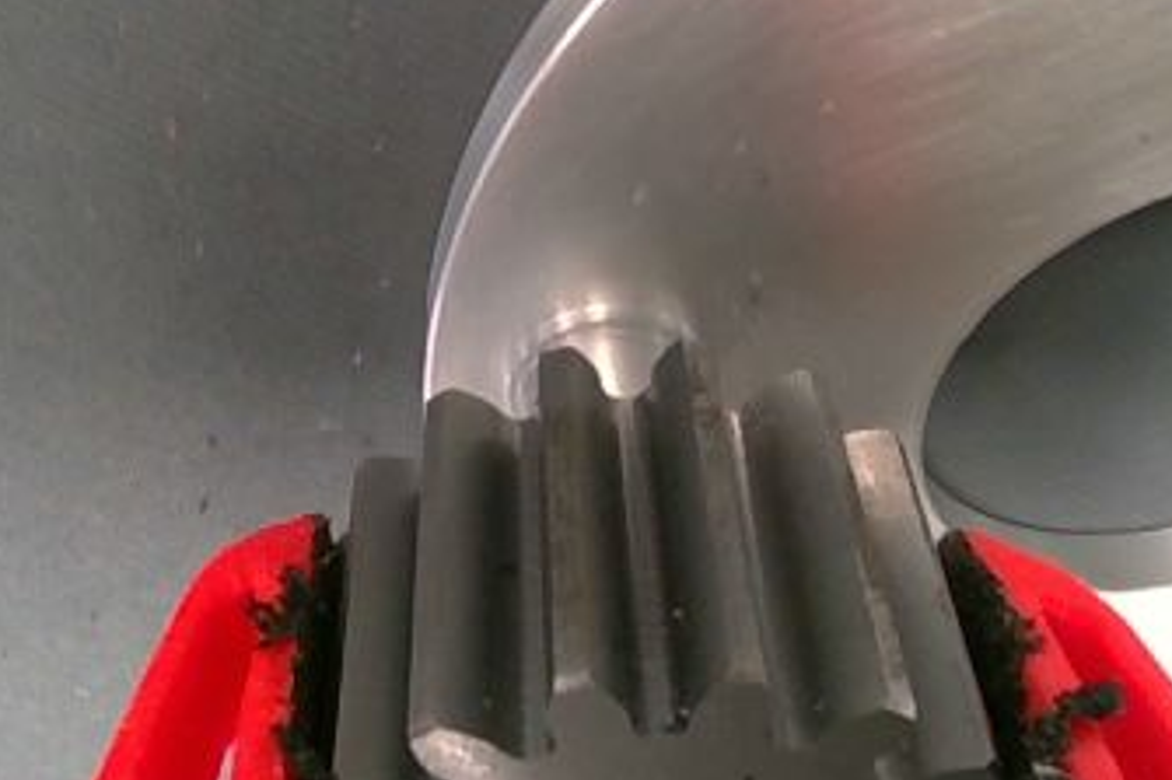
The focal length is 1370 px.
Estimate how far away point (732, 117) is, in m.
0.10
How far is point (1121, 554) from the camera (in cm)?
13.7
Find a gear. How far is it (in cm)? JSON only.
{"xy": [666, 757], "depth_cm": 7.3}
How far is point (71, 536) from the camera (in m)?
0.14
